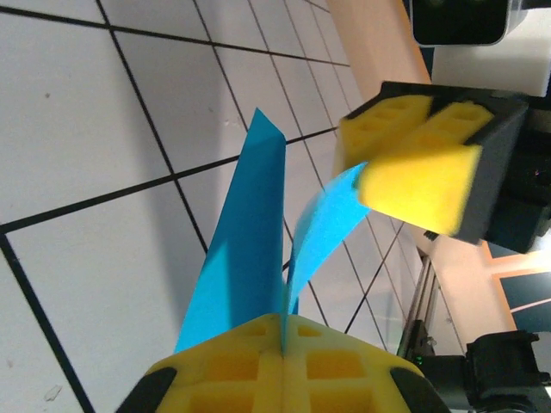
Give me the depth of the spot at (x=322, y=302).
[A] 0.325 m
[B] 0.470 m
[A]

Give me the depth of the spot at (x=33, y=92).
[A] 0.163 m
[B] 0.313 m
[A]

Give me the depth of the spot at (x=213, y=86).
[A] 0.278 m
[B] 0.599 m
[A]

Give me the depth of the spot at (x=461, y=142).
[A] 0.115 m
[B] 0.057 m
[A]

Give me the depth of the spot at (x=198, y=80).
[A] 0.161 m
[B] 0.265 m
[B]

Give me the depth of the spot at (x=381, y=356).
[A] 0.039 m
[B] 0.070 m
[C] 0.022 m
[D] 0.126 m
[B]

